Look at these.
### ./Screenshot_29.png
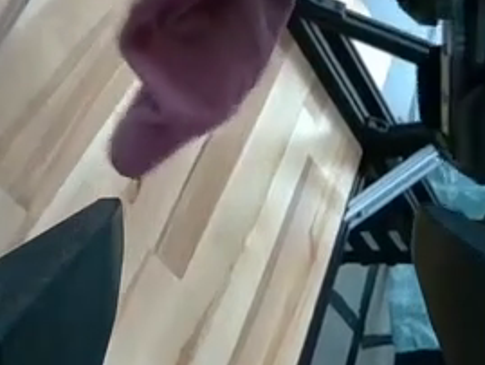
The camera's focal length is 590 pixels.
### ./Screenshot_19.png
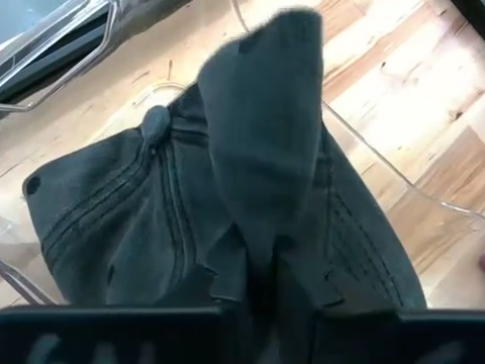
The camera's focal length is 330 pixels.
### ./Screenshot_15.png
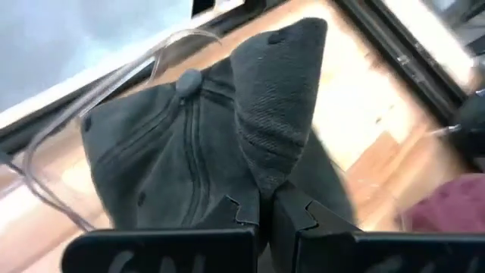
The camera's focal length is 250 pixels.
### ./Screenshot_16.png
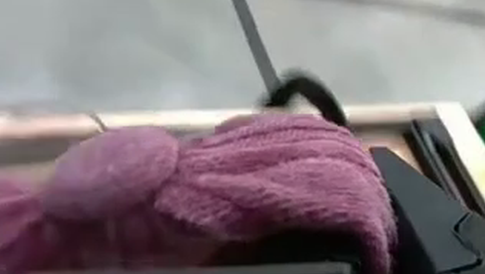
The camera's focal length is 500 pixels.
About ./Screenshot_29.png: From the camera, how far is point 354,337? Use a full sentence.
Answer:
The scene depth at point 354,337 is 246.7 cm.
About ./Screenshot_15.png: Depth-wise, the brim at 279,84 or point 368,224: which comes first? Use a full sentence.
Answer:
Comparing how far the brim at 279,84 and point 368,224 are from the camera, the nearer is the brim at 279,84.
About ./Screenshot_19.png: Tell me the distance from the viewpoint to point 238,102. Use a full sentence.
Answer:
In camera coordinates, point 238,102 has a depth of 9.7 cm.
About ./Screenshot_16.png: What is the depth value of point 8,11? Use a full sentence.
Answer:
The camera sees point 8,11 at a depth of 156.3 cm.
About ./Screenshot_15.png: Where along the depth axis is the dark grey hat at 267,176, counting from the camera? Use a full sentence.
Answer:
The camera is separated from the dark grey hat at 267,176 by 9.4 cm.
